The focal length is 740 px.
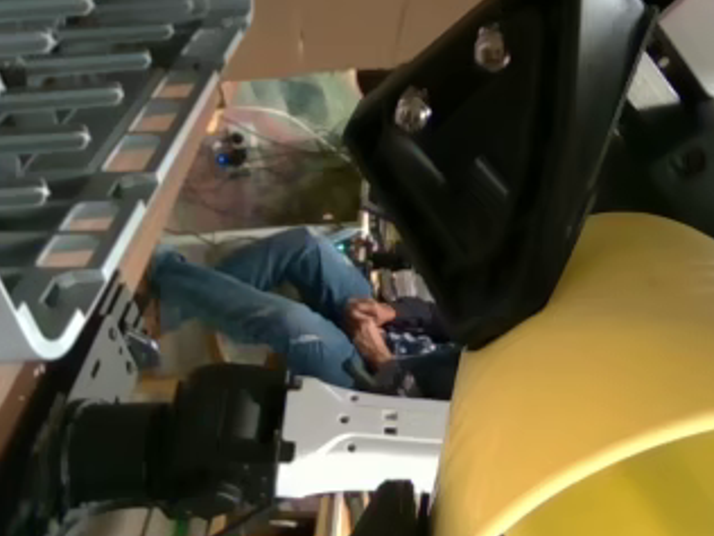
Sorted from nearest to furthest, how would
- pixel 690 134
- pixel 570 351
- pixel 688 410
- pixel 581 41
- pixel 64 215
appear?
pixel 688 410 → pixel 570 351 → pixel 581 41 → pixel 690 134 → pixel 64 215

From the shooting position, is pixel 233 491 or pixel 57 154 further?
pixel 57 154

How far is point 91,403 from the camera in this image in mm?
500

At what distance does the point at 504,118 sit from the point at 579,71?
22 mm

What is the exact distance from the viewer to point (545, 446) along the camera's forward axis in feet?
0.22

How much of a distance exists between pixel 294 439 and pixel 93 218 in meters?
0.17

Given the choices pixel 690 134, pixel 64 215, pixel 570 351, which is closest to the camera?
pixel 570 351

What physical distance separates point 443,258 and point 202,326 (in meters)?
1.68

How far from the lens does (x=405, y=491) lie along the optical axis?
3.42 inches

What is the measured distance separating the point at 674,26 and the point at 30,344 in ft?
0.90

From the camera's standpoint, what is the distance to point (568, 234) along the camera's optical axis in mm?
98

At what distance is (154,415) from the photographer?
476 millimetres

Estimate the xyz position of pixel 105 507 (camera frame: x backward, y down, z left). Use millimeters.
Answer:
(-485, 152, 158)

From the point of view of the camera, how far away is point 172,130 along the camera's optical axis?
500 mm

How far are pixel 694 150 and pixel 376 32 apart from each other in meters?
0.77

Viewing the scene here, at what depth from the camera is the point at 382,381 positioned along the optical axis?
1.70m

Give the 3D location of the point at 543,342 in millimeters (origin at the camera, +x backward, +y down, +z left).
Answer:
(-87, 9, -23)

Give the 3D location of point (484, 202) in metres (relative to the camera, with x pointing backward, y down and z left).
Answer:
(-0.118, -0.011, -0.021)

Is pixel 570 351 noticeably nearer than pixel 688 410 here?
No

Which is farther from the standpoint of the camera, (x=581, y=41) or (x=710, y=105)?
(x=710, y=105)

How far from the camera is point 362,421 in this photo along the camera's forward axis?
1.478 feet

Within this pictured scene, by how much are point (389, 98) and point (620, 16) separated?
47 mm

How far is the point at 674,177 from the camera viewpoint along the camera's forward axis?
0.15 metres
